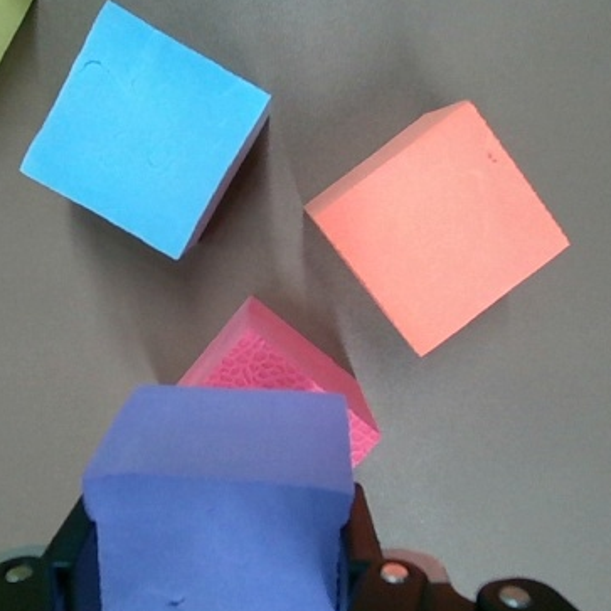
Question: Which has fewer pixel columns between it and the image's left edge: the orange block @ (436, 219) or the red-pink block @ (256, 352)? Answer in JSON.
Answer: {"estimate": "the red-pink block"}

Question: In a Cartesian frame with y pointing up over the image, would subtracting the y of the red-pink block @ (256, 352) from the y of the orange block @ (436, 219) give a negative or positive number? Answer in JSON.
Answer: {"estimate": "positive"}

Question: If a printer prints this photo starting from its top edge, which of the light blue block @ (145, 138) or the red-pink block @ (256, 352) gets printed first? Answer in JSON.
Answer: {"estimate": "the light blue block"}

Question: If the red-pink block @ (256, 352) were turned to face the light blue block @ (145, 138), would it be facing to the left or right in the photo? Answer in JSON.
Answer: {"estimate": "left"}

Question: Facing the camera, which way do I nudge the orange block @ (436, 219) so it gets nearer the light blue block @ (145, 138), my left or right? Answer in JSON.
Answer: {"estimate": "right"}

